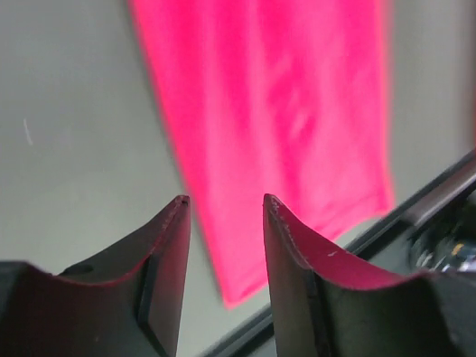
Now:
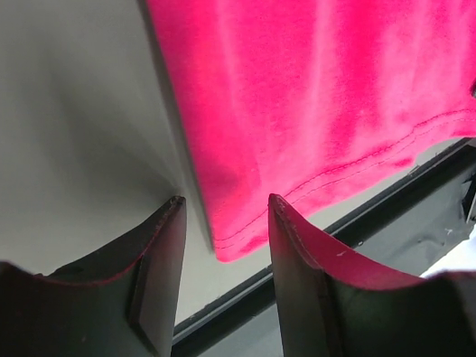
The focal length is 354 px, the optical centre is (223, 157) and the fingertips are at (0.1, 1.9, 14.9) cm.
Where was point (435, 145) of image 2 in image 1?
[362, 222]
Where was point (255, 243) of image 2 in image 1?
[250, 289]
